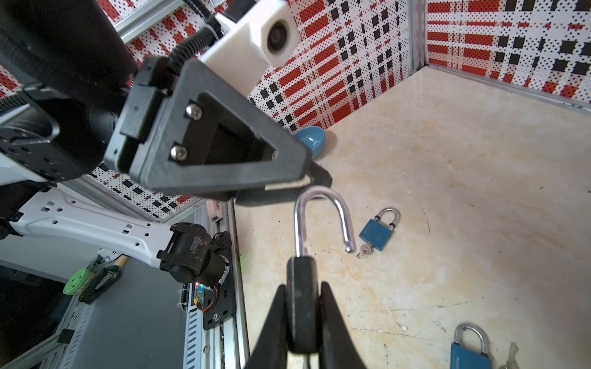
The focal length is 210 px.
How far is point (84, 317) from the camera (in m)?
0.579
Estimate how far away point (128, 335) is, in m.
0.479
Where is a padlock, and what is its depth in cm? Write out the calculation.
Pixel: (468, 356)
Edges: (451, 346), (488, 346)
Size in pixels = 488 - 451 = 37 px
True size ~ 4.2 cm
Distance from the camera = focal length * true size / size in pixels = 210 * 4.2 / 37 = 23.8 cm
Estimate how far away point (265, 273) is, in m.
0.434
